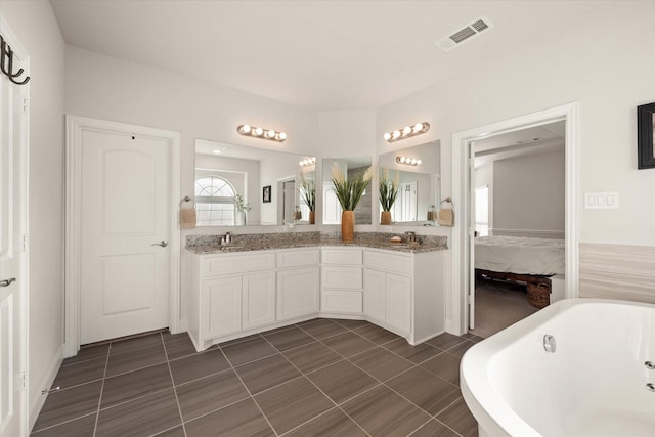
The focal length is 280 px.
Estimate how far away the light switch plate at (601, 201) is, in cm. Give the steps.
Edge pixels: (584, 200), (618, 200)
True span ≈ 23.6 cm
Span in the image = 618 - 584 = 34 px
Depth = focal length × true span / span in the image = 280 × 23.6 / 34 = 194.4 cm
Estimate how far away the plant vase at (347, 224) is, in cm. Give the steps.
Edge pixels: (347, 210), (347, 242)
True span ≈ 40.4 cm
Span in the image = 242 - 210 = 32 px
Depth = focal length × true span / span in the image = 280 × 40.4 / 32 = 353.5 cm
